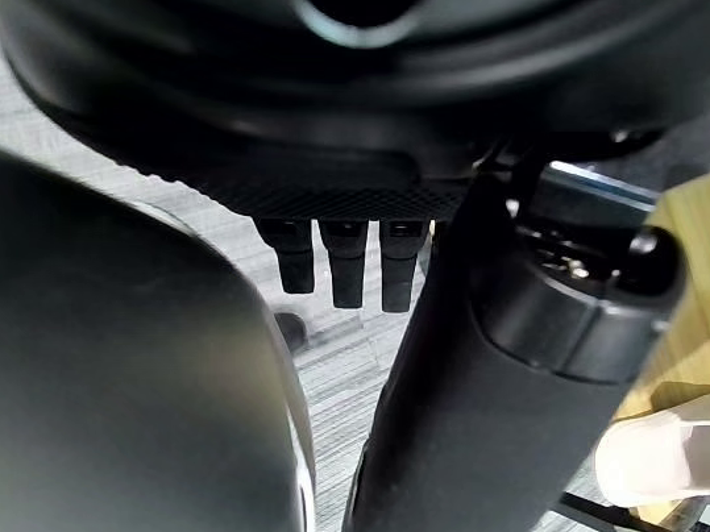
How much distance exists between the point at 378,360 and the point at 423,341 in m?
0.570

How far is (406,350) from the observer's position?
6.7 cm

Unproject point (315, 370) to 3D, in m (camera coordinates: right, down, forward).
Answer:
(-0.057, 0.153, 0.578)

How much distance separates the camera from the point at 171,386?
0.061 m

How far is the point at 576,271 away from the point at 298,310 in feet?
1.790

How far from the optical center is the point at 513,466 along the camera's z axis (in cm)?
5.8

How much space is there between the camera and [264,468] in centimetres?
7.3

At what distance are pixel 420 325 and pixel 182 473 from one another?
0.141 feet

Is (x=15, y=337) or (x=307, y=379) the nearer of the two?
(x=15, y=337)

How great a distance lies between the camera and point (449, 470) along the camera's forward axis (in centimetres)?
6.1

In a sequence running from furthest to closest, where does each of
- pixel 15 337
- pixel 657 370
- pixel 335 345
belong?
pixel 335 345
pixel 657 370
pixel 15 337

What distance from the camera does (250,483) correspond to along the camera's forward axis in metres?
0.071

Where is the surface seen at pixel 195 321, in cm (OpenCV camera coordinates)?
(-2.6, 0.9, 6.7)

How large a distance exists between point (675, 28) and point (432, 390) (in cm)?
5.3

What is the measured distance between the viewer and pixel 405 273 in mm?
168

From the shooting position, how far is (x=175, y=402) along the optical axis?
2.40 inches

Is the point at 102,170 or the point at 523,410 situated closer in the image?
the point at 523,410

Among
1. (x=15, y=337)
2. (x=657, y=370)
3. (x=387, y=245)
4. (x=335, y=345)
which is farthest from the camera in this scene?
(x=335, y=345)

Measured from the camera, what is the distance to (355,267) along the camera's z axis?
6.85 inches

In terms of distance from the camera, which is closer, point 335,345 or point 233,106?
point 233,106

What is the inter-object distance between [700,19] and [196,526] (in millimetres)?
94

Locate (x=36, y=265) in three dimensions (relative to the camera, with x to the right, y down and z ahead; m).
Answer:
(-0.042, 0.000, 0.057)
